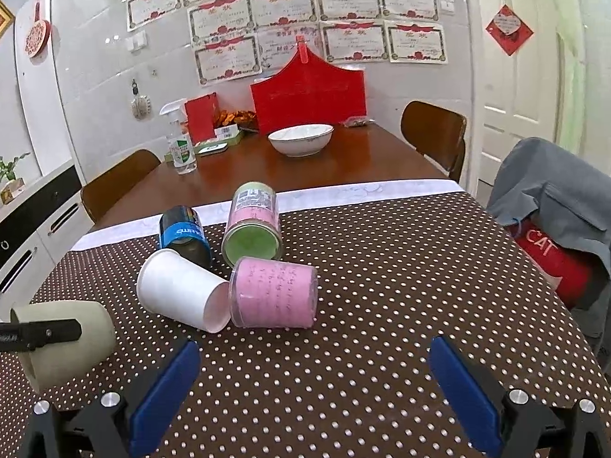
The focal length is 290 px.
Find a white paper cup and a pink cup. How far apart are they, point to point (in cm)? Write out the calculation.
White paper cup: pixel (175, 289), depth ≈ 24.9 cm
Pink cup: pixel (270, 293), depth ≈ 23.5 cm
Difference in the image plane ≈ 9.6 cm
Depth difference = 24.9 - 23.5 = 1.4 cm
Straight-line distance = √(difference in the image plane² + depth difference²) = √(9.6² + 1.4²) = 9.7 cm
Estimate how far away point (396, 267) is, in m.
0.316
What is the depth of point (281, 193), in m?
0.509
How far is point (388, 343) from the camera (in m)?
0.238
